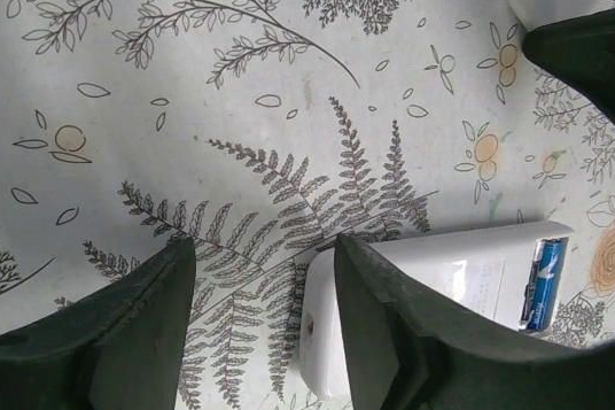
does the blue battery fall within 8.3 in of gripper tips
Yes.

